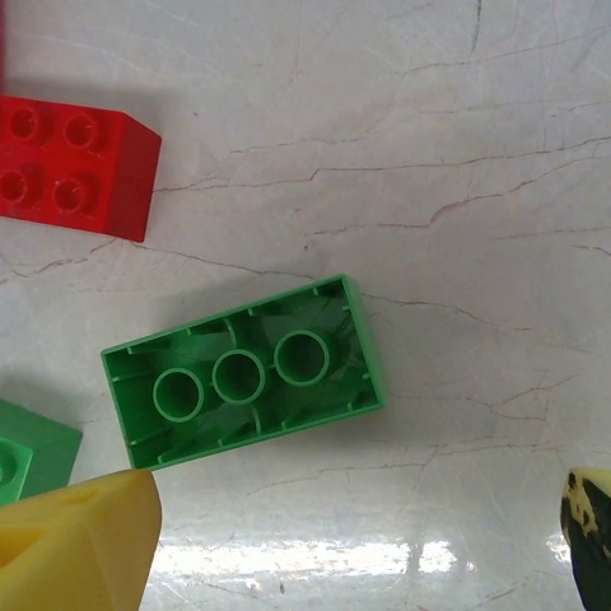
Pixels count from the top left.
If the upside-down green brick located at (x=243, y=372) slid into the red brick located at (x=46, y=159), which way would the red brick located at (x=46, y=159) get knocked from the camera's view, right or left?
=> Left.
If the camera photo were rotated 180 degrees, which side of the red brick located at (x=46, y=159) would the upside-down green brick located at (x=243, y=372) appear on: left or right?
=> Left.
